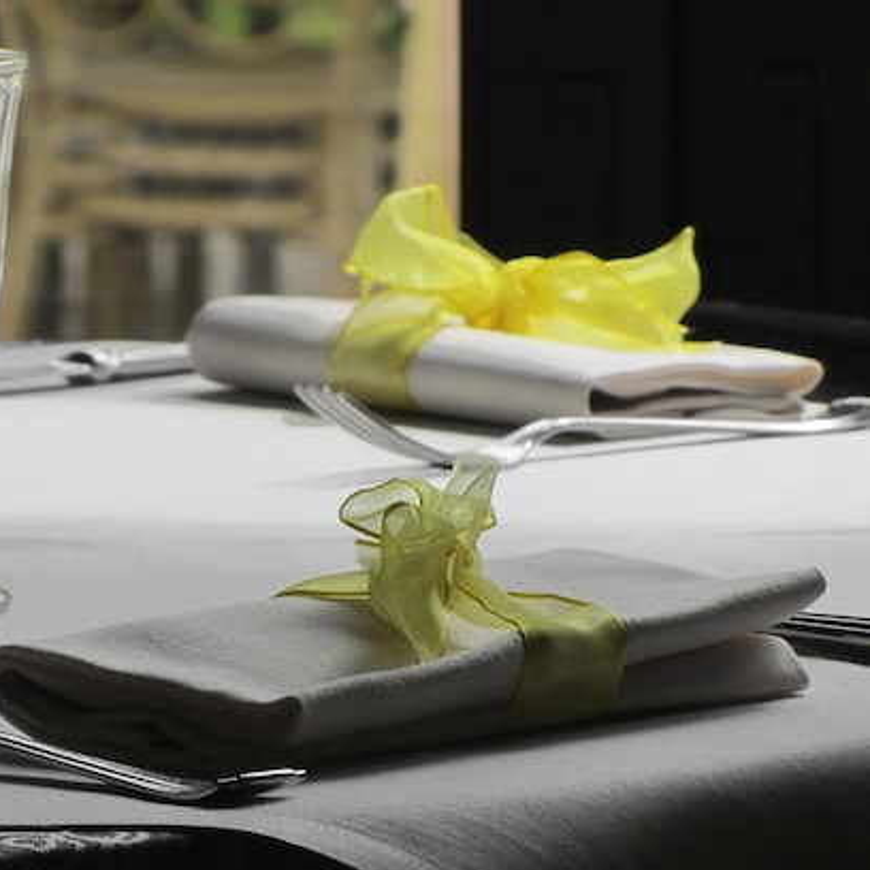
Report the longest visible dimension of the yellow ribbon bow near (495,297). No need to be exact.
12 cm
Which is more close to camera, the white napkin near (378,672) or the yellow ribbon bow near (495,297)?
The white napkin
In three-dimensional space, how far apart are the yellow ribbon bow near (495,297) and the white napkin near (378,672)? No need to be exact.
54 cm
